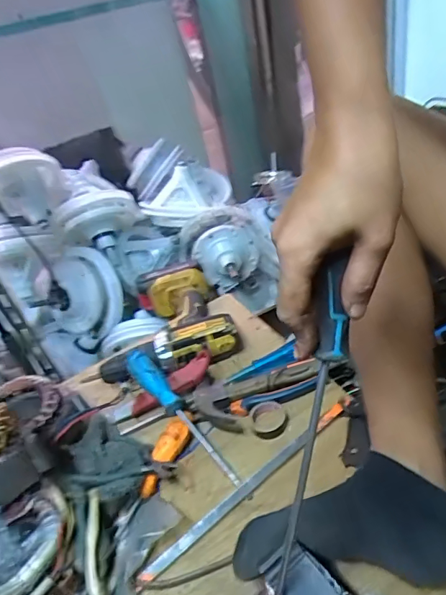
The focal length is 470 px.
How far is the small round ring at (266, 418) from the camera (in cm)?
59.5
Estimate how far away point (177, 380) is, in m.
0.616
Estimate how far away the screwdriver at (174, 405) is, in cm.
58.0
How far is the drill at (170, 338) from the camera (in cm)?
72.5
